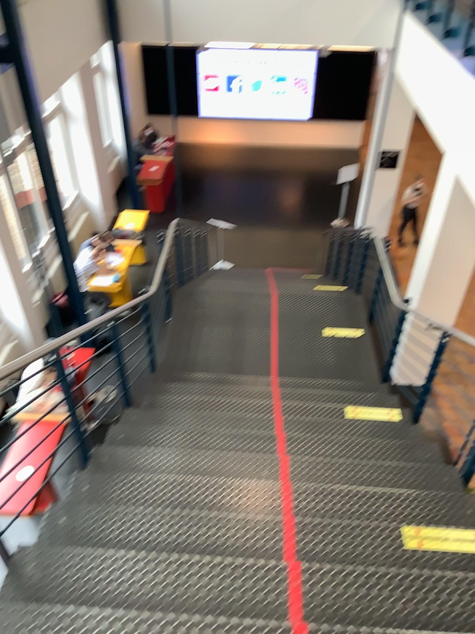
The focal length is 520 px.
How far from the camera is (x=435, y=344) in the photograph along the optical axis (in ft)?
11.0

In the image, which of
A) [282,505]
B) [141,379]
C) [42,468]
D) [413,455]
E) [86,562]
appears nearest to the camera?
[282,505]

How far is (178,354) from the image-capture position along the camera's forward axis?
496 centimetres

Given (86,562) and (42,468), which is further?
(42,468)

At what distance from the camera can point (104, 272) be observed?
297 cm

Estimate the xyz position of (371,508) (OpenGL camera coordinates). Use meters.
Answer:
(0.68, -0.99, -2.62)

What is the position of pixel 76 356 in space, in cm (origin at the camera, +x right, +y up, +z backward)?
(-94, -27, -308)

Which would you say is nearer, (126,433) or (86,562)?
(86,562)

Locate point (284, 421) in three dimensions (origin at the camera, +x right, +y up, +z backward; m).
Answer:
(0.35, -0.81, -3.83)

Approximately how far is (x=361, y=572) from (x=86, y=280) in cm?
200

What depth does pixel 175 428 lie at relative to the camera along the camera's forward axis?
3.60 metres

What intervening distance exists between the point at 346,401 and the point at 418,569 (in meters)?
2.18

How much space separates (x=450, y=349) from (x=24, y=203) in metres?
2.51

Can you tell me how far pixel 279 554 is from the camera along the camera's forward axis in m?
2.19

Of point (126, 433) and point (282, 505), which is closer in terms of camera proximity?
point (282, 505)

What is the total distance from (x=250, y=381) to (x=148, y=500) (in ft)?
7.17

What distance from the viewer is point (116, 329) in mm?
3947

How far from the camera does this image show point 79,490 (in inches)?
106

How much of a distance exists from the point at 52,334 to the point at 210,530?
1407 mm

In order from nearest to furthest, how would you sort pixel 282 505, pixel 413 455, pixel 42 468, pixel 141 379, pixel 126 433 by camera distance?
pixel 282 505, pixel 42 468, pixel 413 455, pixel 126 433, pixel 141 379

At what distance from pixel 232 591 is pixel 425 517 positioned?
1.07 meters

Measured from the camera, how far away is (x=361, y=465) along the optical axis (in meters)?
3.08

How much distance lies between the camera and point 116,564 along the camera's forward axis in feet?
6.85
